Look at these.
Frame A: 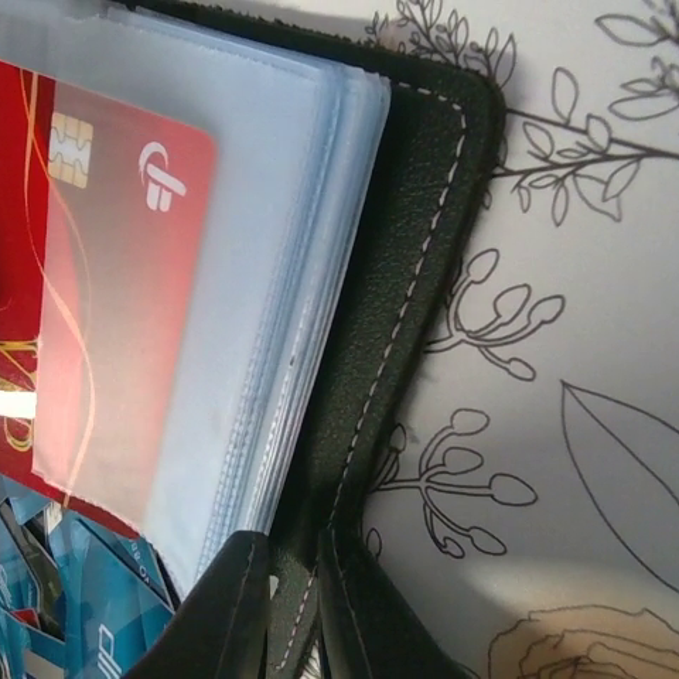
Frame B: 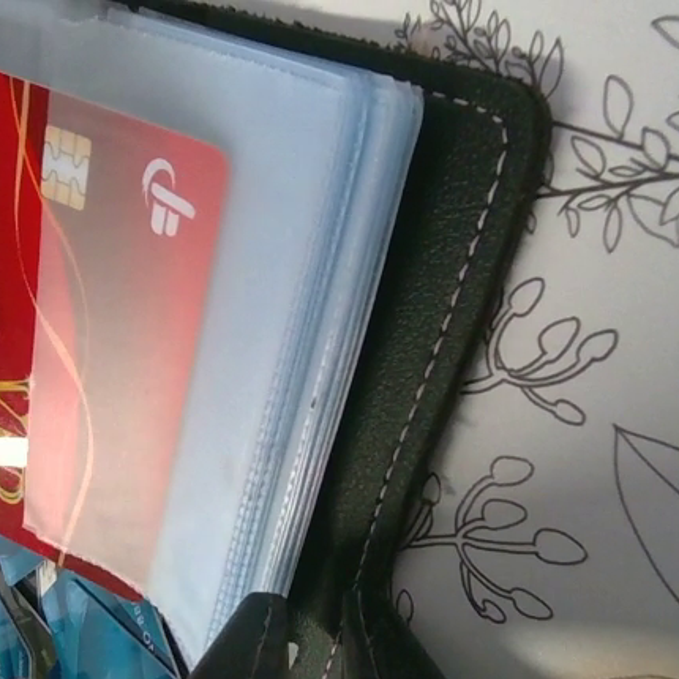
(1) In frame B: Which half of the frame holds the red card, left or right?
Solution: Left
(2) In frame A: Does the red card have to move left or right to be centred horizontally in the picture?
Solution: Right
